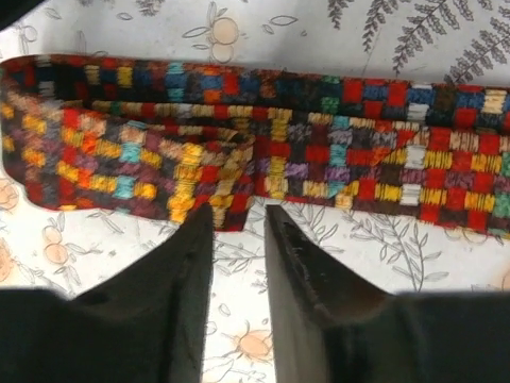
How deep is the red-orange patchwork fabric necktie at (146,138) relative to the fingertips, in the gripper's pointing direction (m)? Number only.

0.018

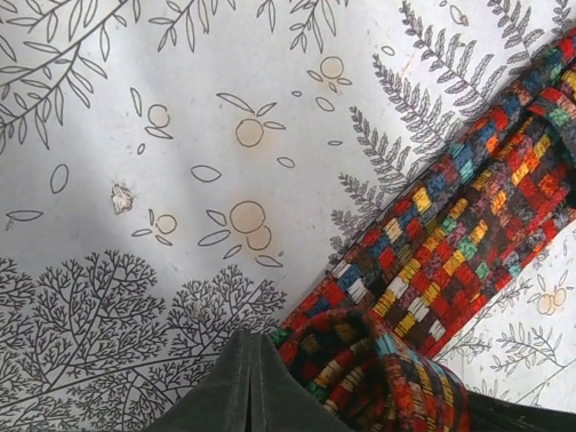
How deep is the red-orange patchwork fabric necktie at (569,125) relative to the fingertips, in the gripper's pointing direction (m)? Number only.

0.076

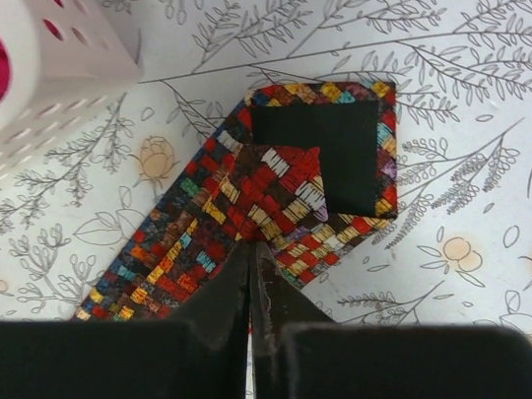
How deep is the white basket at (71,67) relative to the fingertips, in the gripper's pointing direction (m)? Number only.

0.027

